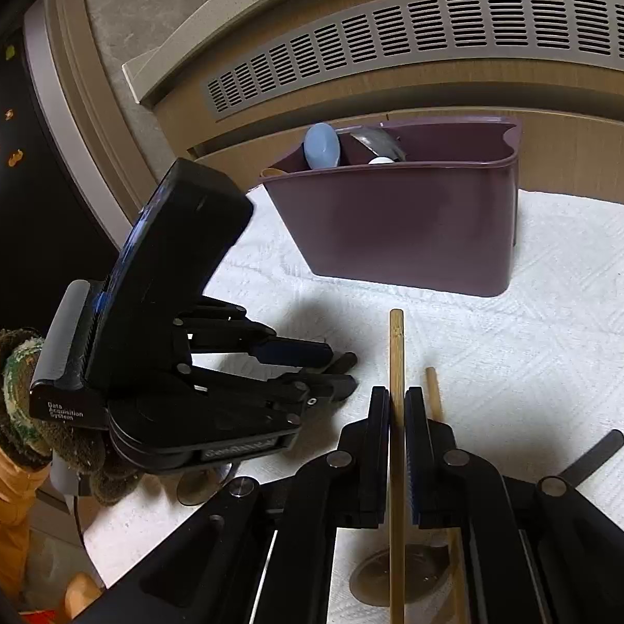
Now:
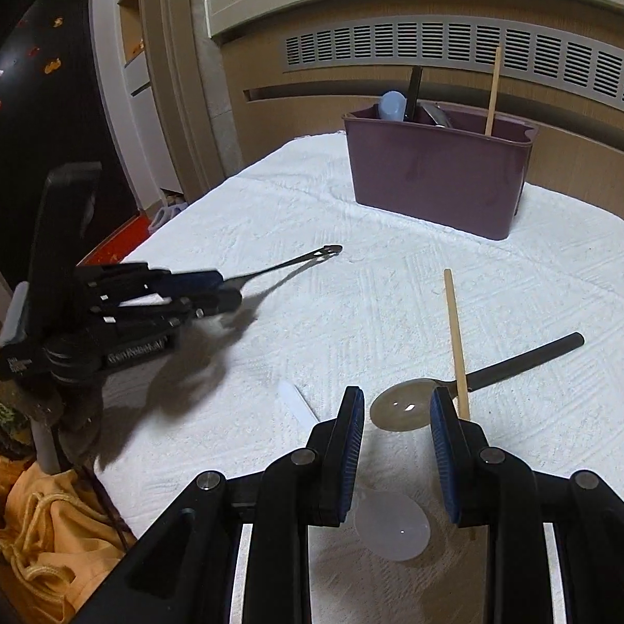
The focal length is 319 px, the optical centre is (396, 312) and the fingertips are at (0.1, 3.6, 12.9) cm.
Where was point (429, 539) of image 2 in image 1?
out of view
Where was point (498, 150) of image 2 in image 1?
[467, 177]
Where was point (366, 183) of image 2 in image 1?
[314, 250]
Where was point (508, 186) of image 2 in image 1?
[493, 220]
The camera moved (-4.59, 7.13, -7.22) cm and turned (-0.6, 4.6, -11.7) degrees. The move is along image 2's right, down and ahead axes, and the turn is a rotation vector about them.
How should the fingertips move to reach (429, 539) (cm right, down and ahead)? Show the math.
Same point in image 1: out of view, so can't triangulate
Depth ≈ 12.9 cm
Right of the camera ≈ 1.6 cm
Down from the camera ≈ 11.3 cm
Offset = (right, down, depth) − fingertips = (1.6, 11.3, 12.9) − (0.1, 3.6, 12.9) = (1.5, 7.7, 0.0) cm
If I closed now, would that point be between the fingertips? no
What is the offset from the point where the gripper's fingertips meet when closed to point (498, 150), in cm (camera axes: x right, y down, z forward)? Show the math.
Same point in image 1: (467, 177)
Lens distortion: too large to triangulate
Depth ≈ 23.4 cm
Right of the camera ≈ 8.6 cm
Down from the camera ≈ -13.7 cm
Offset = (right, down, depth) − fingertips = (8.6, -13.7, 23.4) − (0.1, 3.6, 12.9) = (8.5, -17.3, 10.5) cm
If I closed now, would that point be between the fingertips? no
